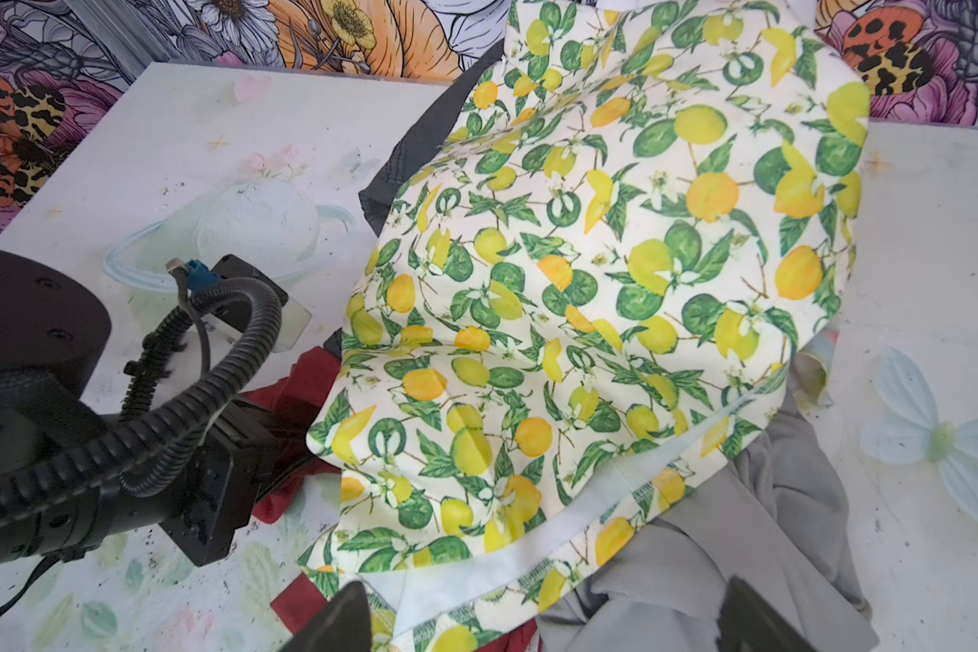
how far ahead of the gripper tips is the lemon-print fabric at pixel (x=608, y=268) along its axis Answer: 15 cm.
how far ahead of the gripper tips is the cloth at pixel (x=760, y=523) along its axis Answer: 10 cm.
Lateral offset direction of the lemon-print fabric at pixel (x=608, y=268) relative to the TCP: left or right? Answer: Right.
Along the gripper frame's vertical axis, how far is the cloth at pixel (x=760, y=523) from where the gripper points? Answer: Down 8 cm.
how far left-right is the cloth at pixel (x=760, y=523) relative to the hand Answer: Right 11 cm.
